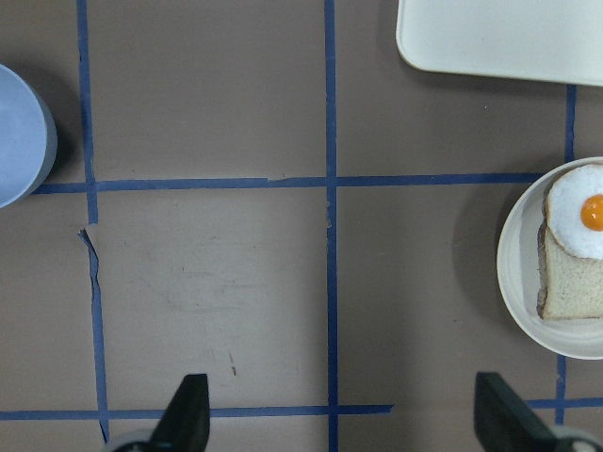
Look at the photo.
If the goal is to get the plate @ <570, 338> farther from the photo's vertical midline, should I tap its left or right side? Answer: left
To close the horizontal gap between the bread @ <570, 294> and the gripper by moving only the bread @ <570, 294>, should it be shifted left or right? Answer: left
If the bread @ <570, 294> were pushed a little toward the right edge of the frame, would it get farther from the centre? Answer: yes
